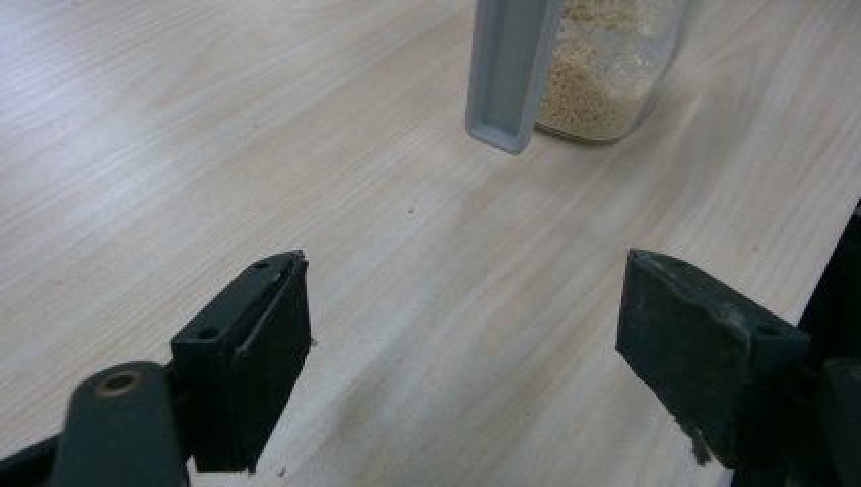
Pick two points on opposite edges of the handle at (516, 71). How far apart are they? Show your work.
True size ≈ 2.2 cm
Edge pixels: (472, 61), (545, 78)
Size in the image = √((545 − 472)² + (78 − 61)²) = 75 px
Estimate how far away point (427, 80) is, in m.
0.202
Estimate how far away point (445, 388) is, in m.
0.125
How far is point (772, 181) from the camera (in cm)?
16.5
